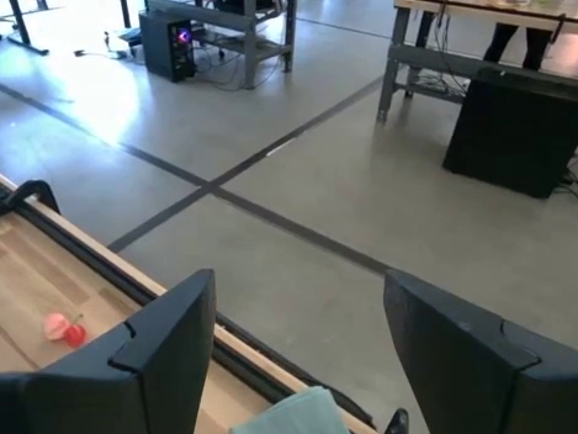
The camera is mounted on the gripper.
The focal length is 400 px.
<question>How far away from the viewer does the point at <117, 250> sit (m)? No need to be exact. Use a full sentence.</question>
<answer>The point at <117, 250> sits 1.8m from the camera.</answer>
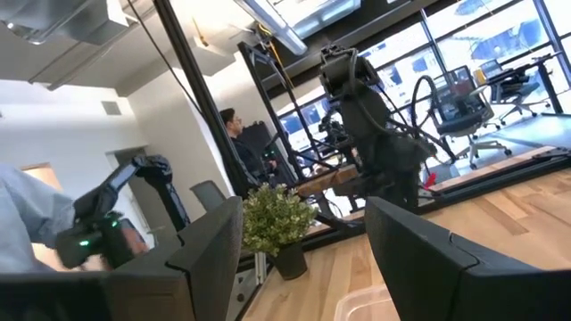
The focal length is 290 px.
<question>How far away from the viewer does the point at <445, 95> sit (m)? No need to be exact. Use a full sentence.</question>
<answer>The point at <445, 95> sits 3.6m from the camera.</answer>
